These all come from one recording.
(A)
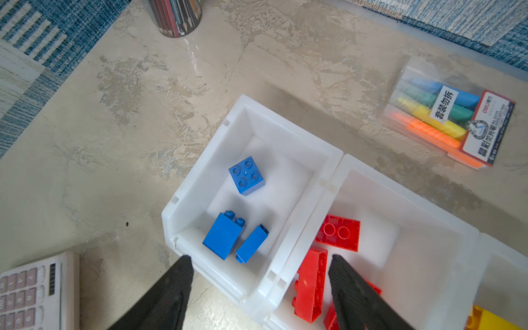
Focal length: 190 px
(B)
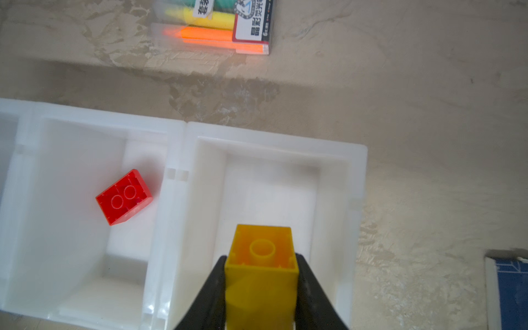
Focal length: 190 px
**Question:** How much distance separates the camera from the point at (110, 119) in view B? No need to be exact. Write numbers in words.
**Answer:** One hundred thirty-three millimetres.

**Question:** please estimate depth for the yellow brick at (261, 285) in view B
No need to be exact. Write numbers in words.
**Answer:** Seventy-three millimetres.

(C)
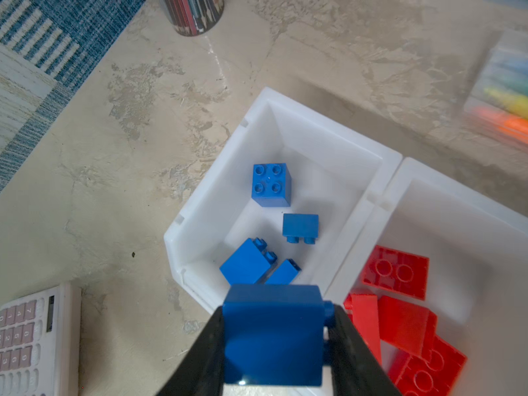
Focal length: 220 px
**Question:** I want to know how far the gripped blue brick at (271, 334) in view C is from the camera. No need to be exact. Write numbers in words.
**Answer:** Eighty millimetres.

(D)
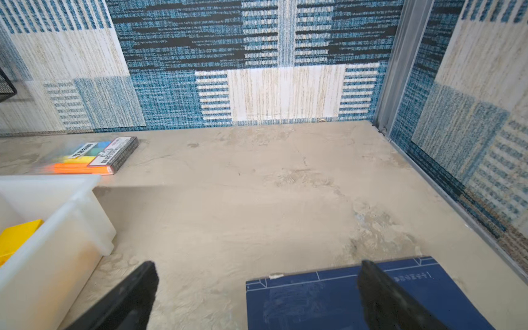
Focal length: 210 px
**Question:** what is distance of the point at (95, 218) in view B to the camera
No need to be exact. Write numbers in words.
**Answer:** One hundred eighty-eight millimetres.

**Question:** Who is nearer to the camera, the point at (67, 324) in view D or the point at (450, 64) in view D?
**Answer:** The point at (67, 324) in view D.

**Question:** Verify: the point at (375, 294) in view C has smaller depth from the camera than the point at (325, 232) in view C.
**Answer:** Yes.

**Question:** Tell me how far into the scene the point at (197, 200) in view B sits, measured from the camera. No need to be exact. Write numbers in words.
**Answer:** One hundred thirty-seven millimetres.

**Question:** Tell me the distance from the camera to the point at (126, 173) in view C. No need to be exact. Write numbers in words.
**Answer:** Three hundred eight millimetres.

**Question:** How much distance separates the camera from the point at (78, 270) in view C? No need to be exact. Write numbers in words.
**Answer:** Two hundred ninety-one millimetres.

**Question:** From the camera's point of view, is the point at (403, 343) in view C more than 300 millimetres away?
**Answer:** No.

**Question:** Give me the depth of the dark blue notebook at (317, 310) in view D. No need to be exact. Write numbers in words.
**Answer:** One hundred seventy-six millimetres.

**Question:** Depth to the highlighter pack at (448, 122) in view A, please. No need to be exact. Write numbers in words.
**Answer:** Two hundred thirty-six millimetres.

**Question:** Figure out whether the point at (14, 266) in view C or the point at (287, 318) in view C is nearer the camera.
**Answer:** The point at (287, 318) in view C.

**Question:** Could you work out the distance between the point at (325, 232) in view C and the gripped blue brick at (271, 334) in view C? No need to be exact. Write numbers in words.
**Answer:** One hundred fifty-three millimetres.

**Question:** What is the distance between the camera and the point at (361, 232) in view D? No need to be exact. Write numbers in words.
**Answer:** Two hundred forty-four millimetres.

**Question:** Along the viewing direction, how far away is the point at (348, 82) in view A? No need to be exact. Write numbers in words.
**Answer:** Two hundred eighty millimetres.

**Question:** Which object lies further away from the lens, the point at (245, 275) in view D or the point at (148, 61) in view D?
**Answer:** The point at (148, 61) in view D.

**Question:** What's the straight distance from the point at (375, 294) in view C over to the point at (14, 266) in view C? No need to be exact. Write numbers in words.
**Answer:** Four hundred forty-two millimetres.

